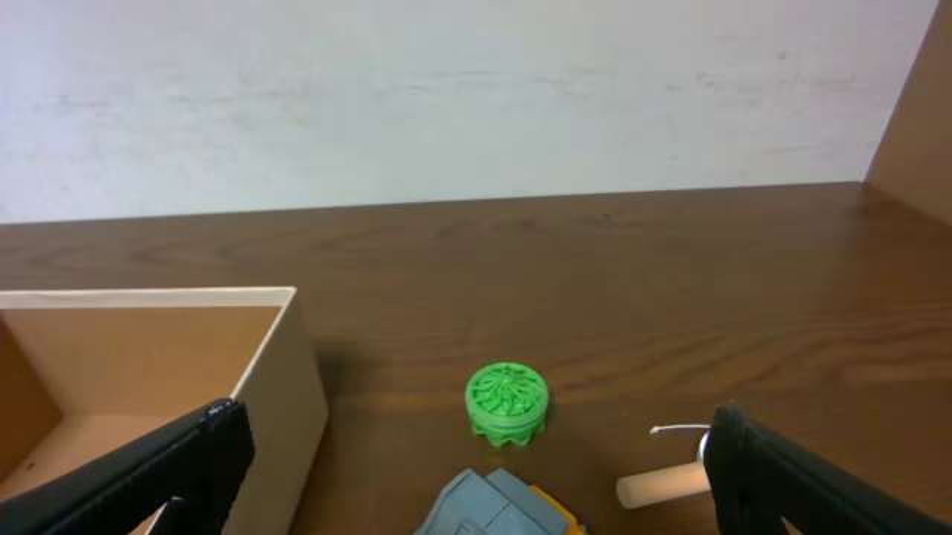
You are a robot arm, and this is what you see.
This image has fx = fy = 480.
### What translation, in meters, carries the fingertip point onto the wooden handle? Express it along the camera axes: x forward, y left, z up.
(0.158, -0.105, -0.080)

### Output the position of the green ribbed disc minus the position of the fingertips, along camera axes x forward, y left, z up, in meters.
(0.203, -0.023, -0.043)

